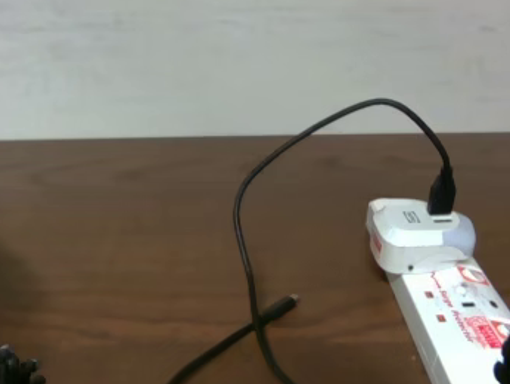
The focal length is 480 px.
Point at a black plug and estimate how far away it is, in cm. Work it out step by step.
Position in the image: (442, 197)
Edge pixels: (441, 170), (441, 214)
Size in the image = 214 - 170 = 44 px
Actual size ≈ 3.2 cm
Distance = focal length · actual size / size in the image = 480 · 3.2 / 44 = 34.9 cm
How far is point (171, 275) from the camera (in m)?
0.380
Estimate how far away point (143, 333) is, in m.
0.328
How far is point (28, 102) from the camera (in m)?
0.592
